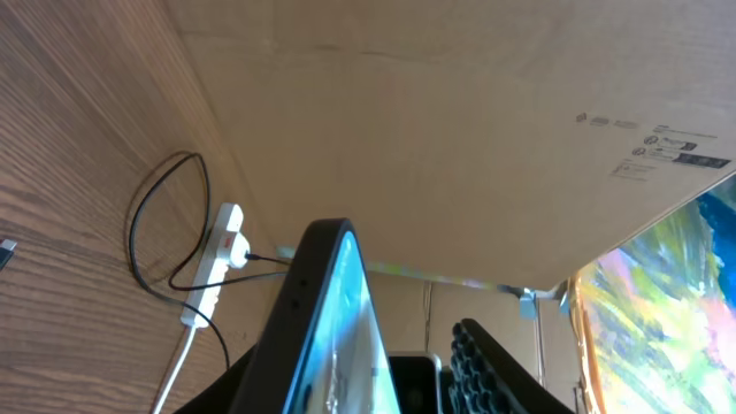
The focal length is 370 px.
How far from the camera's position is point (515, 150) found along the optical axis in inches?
21.43

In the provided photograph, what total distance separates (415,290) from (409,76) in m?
0.724

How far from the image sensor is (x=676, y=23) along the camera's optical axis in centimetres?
36.1

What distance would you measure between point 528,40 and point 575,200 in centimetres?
33.5

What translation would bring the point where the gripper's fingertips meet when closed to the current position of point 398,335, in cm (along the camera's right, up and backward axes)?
(8.0, -30.7, -90.2)

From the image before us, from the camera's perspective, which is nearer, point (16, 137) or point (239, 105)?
point (16, 137)

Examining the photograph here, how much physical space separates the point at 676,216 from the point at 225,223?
4.610 ft

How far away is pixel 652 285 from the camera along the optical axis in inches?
43.56

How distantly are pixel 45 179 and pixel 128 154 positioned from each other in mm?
97

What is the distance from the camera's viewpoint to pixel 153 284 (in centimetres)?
46.9

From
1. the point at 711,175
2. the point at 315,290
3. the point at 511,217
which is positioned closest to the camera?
the point at 315,290

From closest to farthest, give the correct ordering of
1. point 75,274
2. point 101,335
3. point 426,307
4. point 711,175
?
point 75,274, point 101,335, point 711,175, point 426,307

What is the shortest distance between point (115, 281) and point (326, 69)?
0.342 meters

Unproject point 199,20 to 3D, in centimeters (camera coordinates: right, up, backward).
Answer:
(-19.8, 21.9, -43.2)

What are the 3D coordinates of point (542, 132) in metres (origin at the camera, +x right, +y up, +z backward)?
(0.236, 0.102, -0.508)

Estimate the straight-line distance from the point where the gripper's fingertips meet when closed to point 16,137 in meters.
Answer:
0.322

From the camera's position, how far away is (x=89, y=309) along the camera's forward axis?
364 millimetres

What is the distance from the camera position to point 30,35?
270 mm

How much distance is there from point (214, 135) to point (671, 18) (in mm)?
577

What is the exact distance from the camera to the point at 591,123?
1.578 feet

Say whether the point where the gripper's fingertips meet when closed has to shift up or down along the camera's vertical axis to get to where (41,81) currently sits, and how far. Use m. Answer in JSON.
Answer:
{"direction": "up", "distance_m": 0.131}

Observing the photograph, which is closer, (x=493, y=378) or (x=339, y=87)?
(x=493, y=378)

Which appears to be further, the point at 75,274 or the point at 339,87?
the point at 339,87

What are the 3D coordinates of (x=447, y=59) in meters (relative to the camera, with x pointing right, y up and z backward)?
(0.091, 0.172, -0.432)

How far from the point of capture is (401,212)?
75.4 cm

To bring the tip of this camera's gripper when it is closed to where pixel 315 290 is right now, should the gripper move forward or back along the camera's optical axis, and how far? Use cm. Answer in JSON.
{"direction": "back", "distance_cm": 3.1}

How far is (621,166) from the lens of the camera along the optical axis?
53.9 centimetres
